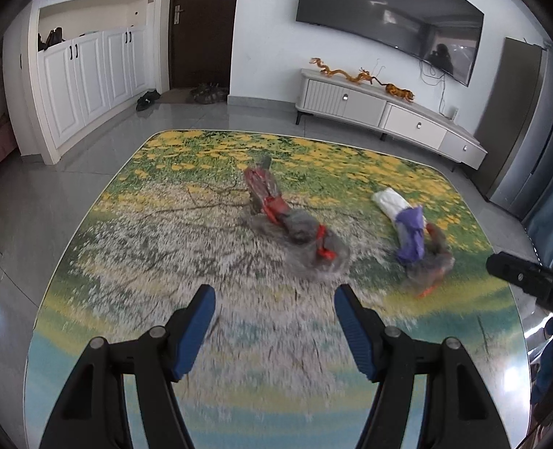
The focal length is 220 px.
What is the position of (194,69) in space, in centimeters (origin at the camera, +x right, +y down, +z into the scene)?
(-92.7, -177.1, 196.4)

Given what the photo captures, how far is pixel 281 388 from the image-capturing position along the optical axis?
12.1cm

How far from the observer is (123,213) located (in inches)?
8.15

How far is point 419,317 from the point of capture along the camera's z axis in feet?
0.535

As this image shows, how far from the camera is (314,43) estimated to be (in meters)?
1.265

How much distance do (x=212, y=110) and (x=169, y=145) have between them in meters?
1.599

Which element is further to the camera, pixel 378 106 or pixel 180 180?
pixel 378 106

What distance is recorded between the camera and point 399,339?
65 mm

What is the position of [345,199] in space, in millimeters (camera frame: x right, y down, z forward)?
(84, -31, 265)

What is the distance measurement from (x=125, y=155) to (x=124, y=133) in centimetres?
39.9

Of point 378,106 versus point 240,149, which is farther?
point 378,106

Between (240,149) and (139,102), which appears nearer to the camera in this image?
(240,149)

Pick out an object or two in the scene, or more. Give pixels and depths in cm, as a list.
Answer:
- crumpled grey-and-red plastic wrapper [297,231]: 20.5 cm
- landscape-printed worktop [140,311]: 14.2 cm

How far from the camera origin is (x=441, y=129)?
51.86 inches

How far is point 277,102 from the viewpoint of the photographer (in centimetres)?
169.1

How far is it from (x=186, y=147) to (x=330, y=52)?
1.652 m

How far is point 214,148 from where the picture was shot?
0.314 m

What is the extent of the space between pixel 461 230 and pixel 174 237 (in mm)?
387
